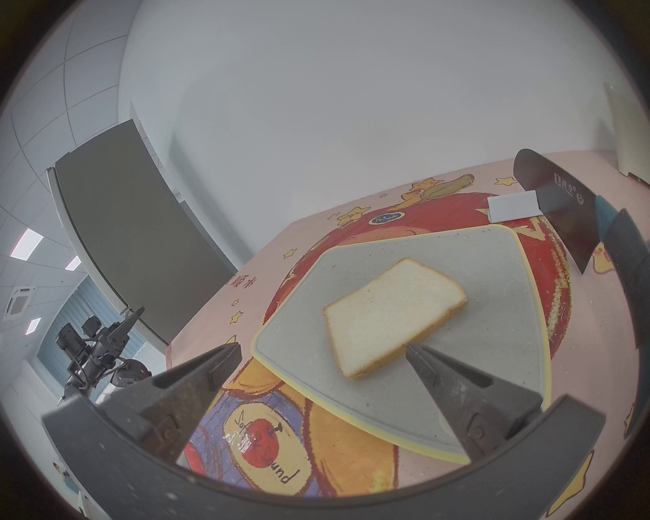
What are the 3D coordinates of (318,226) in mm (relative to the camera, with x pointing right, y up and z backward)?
(-15, 86, -451)

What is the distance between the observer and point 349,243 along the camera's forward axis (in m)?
0.28

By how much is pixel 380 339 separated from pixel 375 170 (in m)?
0.42

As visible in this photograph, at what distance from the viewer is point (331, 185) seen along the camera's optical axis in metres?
0.49

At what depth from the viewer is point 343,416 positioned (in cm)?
8.8

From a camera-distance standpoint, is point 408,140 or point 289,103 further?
point 289,103

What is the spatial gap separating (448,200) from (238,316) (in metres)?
0.39

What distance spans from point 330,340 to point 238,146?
2.353ft

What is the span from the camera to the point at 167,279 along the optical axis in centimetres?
61.2

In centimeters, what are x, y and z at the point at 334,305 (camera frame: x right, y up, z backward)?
(1.0, -4.3, -16.5)

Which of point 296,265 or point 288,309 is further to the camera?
point 296,265

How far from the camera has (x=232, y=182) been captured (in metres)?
0.69

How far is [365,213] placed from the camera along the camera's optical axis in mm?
358

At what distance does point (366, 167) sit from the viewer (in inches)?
16.27

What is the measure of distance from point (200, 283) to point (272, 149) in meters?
0.66

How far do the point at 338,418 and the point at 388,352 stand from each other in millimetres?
55

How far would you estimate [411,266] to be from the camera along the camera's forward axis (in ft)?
0.49

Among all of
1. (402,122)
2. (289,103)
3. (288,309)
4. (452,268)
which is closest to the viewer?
(452,268)

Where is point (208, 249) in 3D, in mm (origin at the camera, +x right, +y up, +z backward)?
(-558, 49, -754)

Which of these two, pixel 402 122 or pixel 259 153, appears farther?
pixel 259 153

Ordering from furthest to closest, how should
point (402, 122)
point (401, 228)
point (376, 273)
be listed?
point (402, 122), point (401, 228), point (376, 273)

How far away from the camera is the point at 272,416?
0.350ft

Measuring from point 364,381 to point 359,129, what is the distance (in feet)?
1.55
